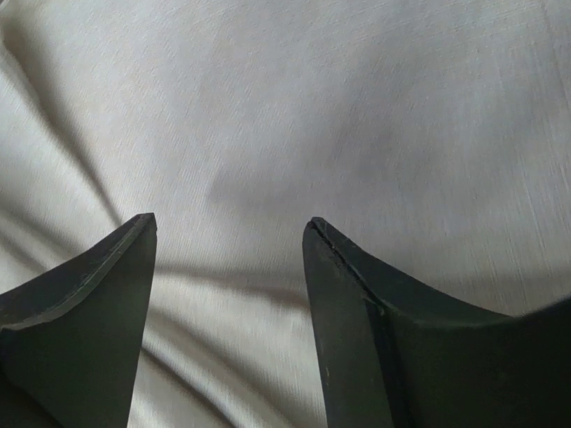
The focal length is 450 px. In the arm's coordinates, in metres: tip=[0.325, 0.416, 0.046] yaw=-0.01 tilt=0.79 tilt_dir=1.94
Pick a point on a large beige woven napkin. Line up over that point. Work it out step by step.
Large beige woven napkin: pixel (251, 76)
Where the gripper would land: (252, 208)
Gap right in the picture ~ 0.002 m
Gap up in the picture ~ 0.049 m
Picture right, in the arm's axes = (cos(yaw), sin(yaw)) = (cos(-0.01), sin(-0.01)) = (1.000, -0.010)
Picture up, in the arm's axes = (-sin(yaw), cos(yaw)) = (0.010, 1.000)
Move = gap right * picture right + gap up * picture up = 0.002 * (1.000, -0.010) + 0.049 * (0.010, 1.000) = (0.002, 0.049) m
Goal = tip + move = (0.325, 0.416) + (0.002, 0.049) = (0.327, 0.465) m
Distance to move = sqrt(0.002**2 + 0.049**2) = 0.049 m
Lined up before the move (within 0.02 m)? 0.049 >= 0.02, so no
